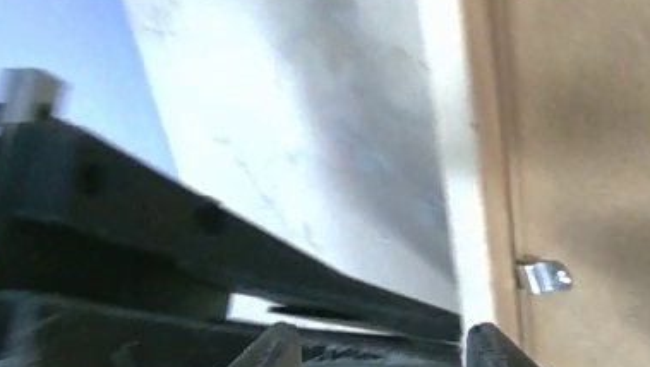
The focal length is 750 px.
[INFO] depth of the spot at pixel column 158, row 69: 472 mm.
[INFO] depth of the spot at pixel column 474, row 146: 165 mm.
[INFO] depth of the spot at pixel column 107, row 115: 535 mm.
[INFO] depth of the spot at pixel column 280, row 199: 357 mm.
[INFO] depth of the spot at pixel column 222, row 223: 188 mm.
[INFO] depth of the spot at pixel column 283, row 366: 119 mm.
